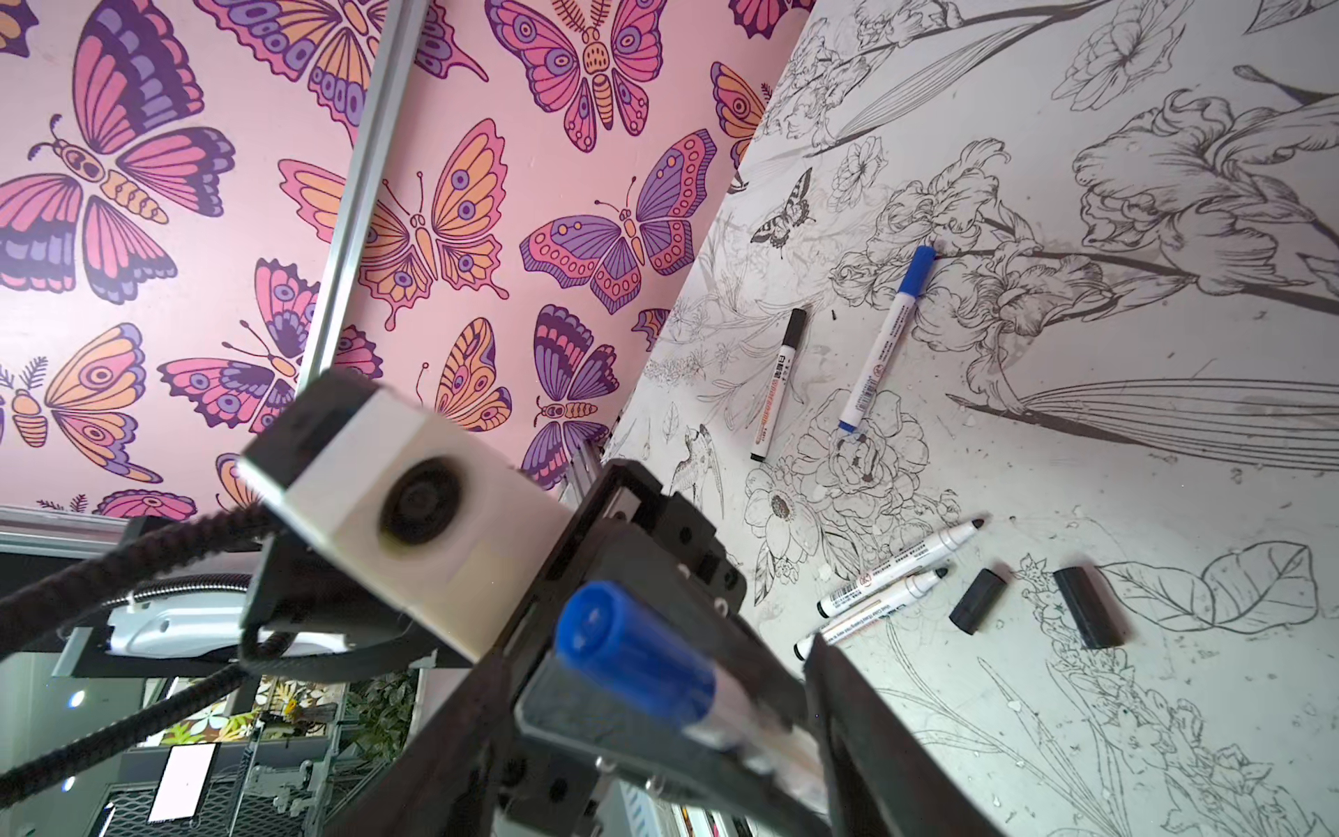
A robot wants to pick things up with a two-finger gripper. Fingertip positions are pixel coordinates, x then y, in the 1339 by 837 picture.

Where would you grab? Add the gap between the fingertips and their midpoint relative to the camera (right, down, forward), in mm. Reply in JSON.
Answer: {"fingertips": [[880, 549], [918, 625]], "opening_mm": 48, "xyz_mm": [159, 110, 310]}

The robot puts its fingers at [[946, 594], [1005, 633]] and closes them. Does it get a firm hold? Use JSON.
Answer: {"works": true}

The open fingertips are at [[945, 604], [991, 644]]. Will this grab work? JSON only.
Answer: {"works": true}

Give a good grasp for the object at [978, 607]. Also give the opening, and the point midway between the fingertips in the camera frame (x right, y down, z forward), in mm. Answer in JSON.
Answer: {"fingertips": [[953, 647], [1015, 557]], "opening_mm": 61, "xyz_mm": [187, 105, 269]}

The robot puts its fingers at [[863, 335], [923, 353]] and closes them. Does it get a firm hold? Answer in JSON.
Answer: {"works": true}

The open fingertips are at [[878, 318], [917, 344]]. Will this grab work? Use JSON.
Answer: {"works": true}

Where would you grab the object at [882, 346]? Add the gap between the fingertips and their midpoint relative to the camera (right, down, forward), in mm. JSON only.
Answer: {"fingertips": [[868, 338], [915, 356]], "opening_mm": 44, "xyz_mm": [176, -43, 355]}

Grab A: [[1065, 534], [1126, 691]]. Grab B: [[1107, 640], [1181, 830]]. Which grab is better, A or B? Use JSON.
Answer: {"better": "A", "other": "finger_hits_object"}

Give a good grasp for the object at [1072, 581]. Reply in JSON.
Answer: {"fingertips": [[1049, 614], [1135, 598]]}

